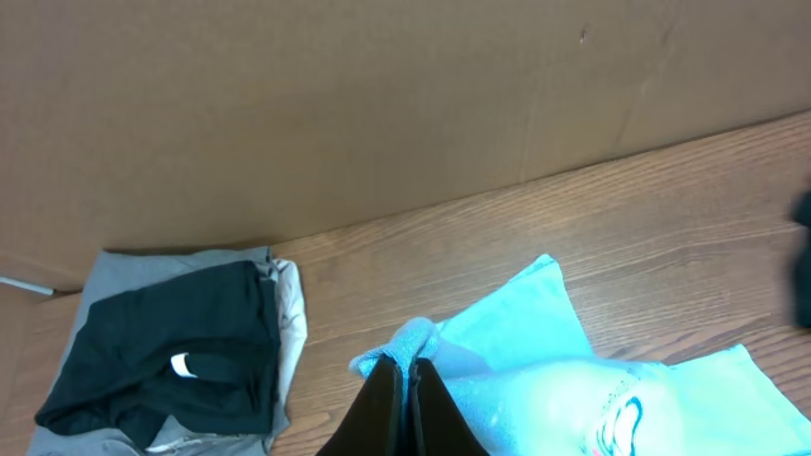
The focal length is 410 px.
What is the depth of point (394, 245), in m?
0.600
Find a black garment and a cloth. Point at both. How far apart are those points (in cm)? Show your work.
Black garment: pixel (200, 316), depth: about 47.0 cm
Cloth: pixel (122, 272), depth: about 51.7 cm
Difference in the image plane: about 13.2 cm
Depth difference = 51.7 - 47.0 = 4.7 cm
Distance = sqrt(difference in the image plane^2 + depth difference^2) = sqrt(13.2^2 + 4.7^2) = 14.0 cm
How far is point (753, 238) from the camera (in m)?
0.518
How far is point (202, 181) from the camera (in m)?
0.457
